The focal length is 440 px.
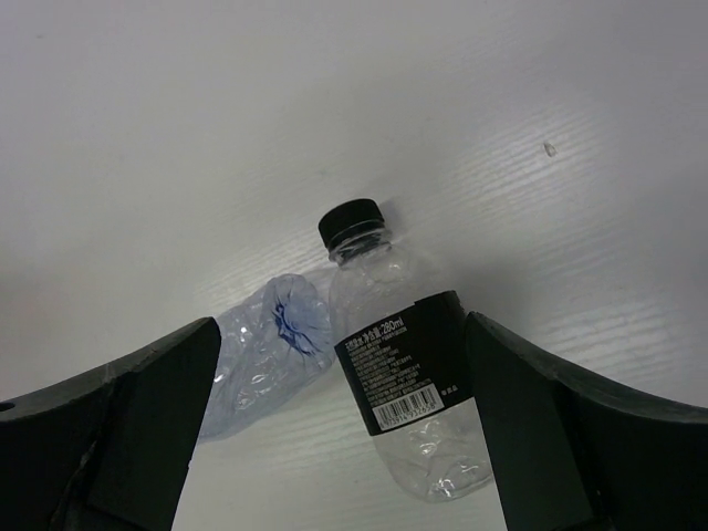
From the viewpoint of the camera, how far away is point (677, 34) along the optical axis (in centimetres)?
19.1

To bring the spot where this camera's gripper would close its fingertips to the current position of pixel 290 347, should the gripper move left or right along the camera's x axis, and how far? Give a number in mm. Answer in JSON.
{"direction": "left", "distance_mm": 25}

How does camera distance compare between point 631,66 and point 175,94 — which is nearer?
point 631,66

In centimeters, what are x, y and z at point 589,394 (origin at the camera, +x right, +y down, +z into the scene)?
(4.2, 2.3, 7.9)

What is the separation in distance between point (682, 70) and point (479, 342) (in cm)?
16.5

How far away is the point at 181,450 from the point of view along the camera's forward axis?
0.117 metres

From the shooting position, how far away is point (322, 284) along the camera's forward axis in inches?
9.57

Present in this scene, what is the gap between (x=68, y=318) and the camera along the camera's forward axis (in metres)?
0.300

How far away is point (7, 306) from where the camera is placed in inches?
12.43

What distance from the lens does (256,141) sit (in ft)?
0.830

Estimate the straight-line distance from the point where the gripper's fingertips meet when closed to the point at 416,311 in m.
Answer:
0.043

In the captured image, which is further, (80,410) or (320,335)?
(320,335)

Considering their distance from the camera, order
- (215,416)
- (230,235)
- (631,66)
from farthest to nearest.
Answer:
1. (230,235)
2. (215,416)
3. (631,66)

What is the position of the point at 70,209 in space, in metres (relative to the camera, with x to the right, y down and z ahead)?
(-0.195, -0.040, 0.295)

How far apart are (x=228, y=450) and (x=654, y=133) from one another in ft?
0.929

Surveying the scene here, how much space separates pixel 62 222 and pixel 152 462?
26.3cm

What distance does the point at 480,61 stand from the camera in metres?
0.216

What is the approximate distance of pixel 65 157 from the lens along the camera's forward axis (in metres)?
0.294

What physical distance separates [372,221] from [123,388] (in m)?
0.143

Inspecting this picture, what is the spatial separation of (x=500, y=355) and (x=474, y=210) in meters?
0.121

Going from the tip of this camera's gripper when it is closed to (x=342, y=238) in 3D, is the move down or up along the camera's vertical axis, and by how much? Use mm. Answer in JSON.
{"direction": "up", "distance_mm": 34}

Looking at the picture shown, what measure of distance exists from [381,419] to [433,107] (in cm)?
15.4

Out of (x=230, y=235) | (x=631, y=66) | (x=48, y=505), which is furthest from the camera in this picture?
(x=230, y=235)

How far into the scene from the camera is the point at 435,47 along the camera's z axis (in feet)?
0.728

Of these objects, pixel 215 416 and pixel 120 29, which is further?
pixel 120 29

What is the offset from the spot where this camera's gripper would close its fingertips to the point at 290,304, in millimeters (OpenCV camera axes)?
(-26, -2, 61)

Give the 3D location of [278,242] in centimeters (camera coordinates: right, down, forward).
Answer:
(-4.5, -1.5, 25.1)
